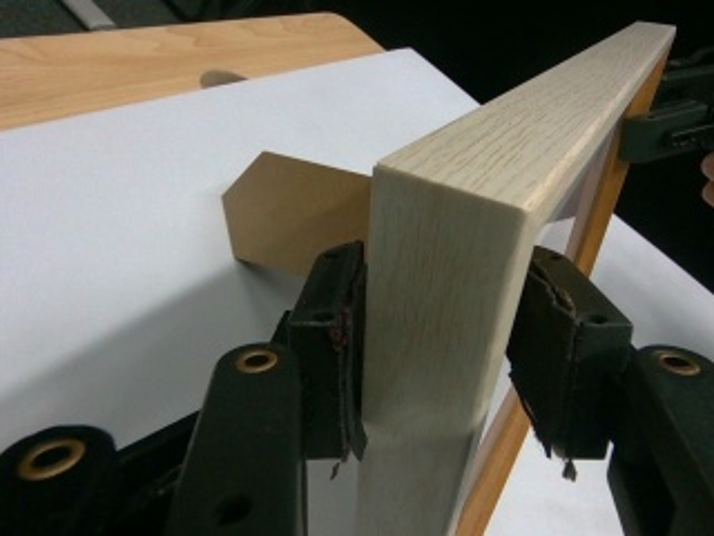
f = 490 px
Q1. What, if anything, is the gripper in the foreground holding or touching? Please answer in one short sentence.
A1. The gripper is holding a pale, wood-grained frame.

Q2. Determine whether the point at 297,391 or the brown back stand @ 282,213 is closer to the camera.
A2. Closer: the point at 297,391

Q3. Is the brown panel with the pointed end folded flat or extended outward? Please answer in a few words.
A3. Extended outward.

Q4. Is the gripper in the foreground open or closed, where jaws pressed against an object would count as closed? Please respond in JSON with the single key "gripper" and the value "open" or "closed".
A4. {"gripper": "closed"}

